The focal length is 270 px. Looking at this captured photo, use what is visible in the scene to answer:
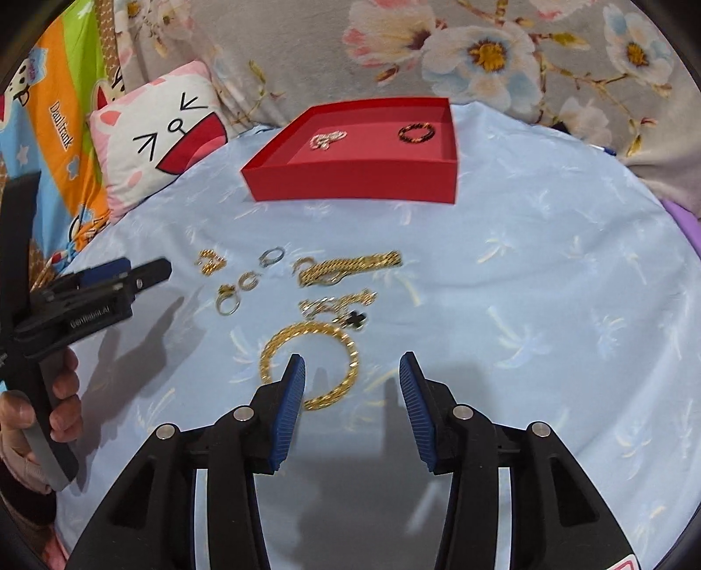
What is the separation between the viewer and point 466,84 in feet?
1.155

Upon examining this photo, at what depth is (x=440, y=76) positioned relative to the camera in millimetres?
359

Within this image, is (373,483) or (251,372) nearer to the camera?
(373,483)

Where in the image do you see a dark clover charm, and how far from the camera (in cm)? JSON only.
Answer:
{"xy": [355, 320], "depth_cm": 17.3}

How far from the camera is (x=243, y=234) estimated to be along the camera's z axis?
265mm

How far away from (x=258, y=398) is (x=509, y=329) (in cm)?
14.9

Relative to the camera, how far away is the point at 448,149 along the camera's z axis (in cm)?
31.4

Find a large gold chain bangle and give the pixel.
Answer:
(309, 364)

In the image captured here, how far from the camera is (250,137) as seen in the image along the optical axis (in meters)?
0.486

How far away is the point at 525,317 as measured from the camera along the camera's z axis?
0.155 m

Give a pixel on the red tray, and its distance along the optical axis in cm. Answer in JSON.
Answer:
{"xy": [351, 184], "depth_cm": 26.2}

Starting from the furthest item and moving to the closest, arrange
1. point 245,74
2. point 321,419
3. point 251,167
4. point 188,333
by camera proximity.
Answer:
point 245,74 > point 251,167 > point 188,333 > point 321,419

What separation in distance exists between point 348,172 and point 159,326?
0.760 feet

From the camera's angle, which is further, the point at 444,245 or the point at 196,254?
the point at 196,254

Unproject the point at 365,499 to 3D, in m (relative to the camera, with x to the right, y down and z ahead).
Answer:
(0.006, 0.098, 0.103)

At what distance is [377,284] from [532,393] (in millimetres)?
128

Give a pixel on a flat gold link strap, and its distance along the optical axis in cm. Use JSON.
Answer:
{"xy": [351, 266], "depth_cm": 20.5}

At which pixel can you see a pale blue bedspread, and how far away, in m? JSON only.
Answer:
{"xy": [548, 307], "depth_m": 0.156}

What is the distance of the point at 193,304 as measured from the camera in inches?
8.20

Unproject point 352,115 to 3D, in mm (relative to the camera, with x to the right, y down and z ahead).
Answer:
(1, -315, 402)

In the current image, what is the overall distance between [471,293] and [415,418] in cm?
11.3

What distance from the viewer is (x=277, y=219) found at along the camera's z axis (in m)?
0.275
